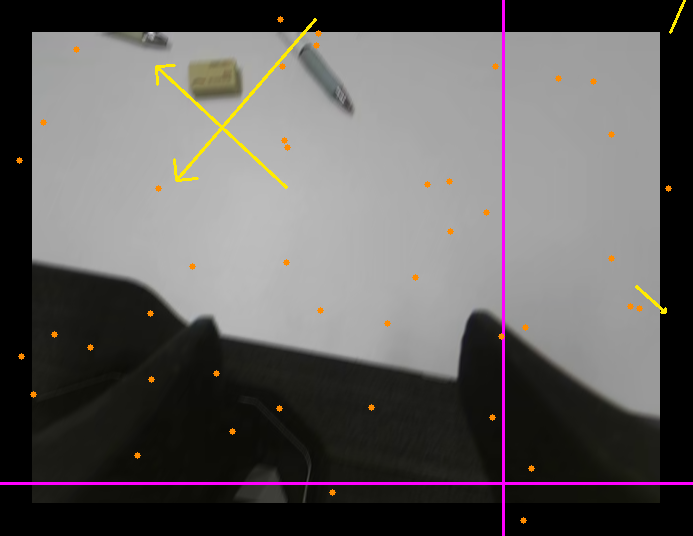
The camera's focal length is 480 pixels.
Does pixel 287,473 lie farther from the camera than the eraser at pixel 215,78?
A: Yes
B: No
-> A
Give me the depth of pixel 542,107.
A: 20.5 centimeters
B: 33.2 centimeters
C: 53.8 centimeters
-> B
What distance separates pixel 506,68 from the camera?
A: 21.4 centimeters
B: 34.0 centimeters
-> B
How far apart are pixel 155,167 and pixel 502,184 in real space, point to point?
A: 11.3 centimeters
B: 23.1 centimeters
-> B
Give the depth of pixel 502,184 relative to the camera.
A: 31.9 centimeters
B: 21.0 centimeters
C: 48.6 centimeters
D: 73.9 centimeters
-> A
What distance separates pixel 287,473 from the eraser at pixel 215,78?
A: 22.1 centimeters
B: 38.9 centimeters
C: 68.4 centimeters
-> C
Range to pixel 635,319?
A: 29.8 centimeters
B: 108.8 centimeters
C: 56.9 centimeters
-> A
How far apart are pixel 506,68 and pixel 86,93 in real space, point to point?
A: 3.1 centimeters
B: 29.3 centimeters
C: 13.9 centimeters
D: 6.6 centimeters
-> B
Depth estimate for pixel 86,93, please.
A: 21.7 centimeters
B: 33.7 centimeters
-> B
